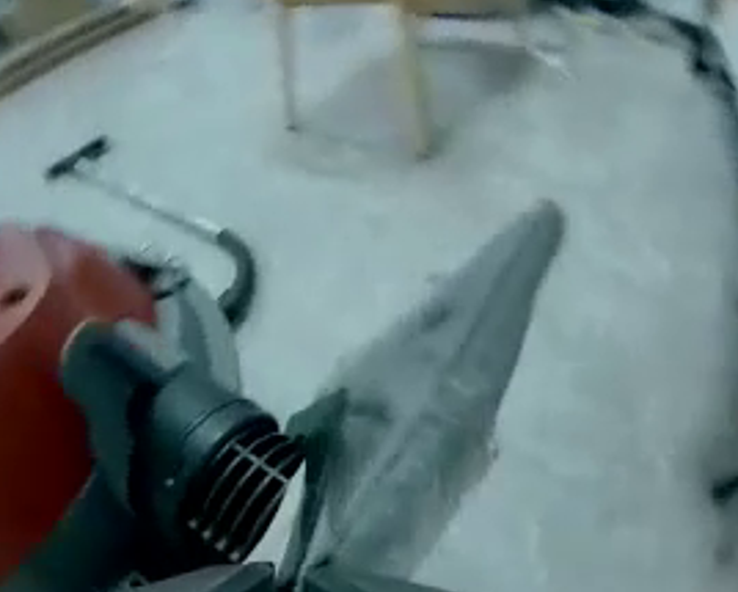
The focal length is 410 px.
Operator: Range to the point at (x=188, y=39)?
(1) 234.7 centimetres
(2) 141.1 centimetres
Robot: 1
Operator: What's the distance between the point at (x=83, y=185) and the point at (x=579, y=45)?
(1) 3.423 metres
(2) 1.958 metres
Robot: 2
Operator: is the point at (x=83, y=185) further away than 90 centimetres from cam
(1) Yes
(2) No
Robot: 1
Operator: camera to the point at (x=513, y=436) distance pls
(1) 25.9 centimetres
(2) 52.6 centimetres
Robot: 2
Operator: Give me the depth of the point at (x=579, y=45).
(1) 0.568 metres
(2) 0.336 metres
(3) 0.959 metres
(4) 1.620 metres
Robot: 4
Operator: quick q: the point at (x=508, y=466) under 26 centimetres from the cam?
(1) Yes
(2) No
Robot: 2
